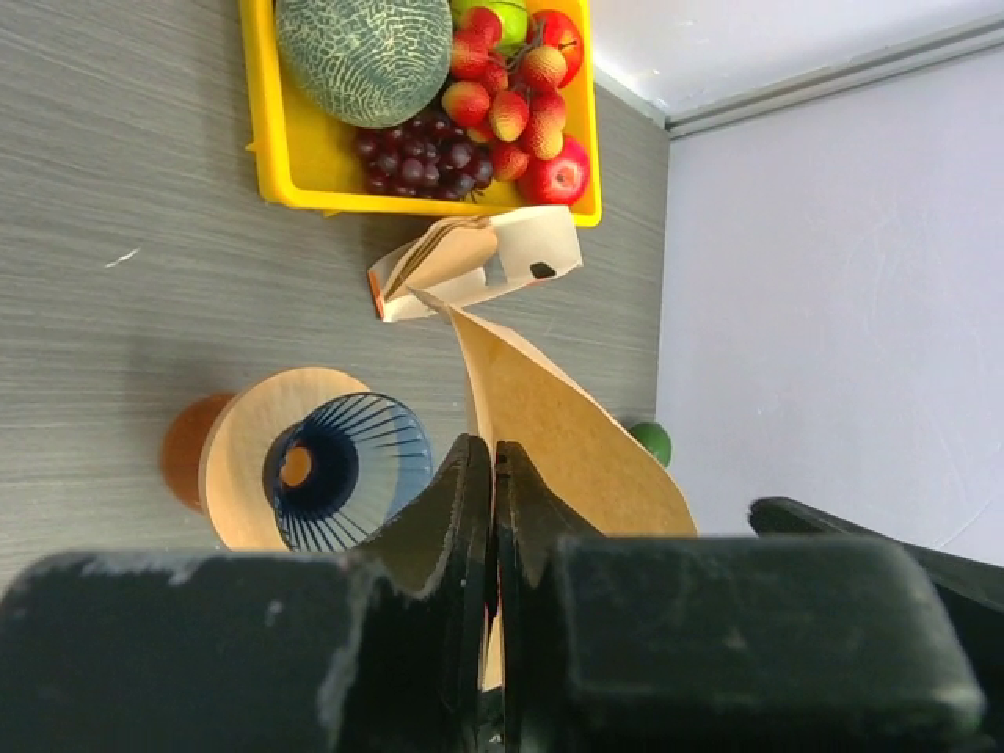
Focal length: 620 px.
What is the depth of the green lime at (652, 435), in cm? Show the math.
Physical size ≈ 5.3 cm
Opposite edges: (641, 424), (670, 454)
Size in pixels = √((670 - 641)² + (454 - 424)²) = 42 px
Distance = focal length × physical size / size in pixels = 620 × 5.3 / 42 = 78.2 cm
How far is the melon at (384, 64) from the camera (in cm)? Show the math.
Physical size ≈ 10.8 cm
Opposite edges: (286, 64), (447, 64)
Size in pixels = 447 - 286 = 161 px
Distance = focal length × physical size / size in pixels = 620 × 10.8 / 161 = 41.6 cm
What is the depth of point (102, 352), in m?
0.401
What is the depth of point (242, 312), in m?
0.464
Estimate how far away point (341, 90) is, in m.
0.404
